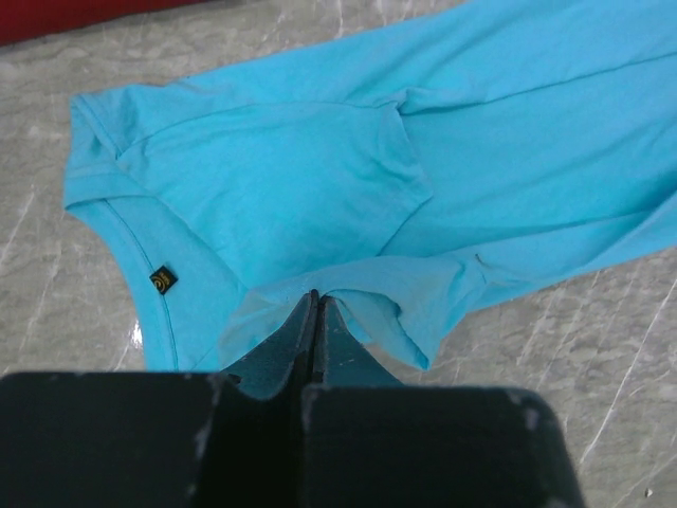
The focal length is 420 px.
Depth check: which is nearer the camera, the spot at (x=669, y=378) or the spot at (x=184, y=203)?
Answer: the spot at (x=184, y=203)
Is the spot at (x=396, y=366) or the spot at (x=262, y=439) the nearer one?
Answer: the spot at (x=262, y=439)
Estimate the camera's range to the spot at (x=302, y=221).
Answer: approximately 0.317 meters
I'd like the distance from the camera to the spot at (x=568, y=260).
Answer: approximately 0.347 meters
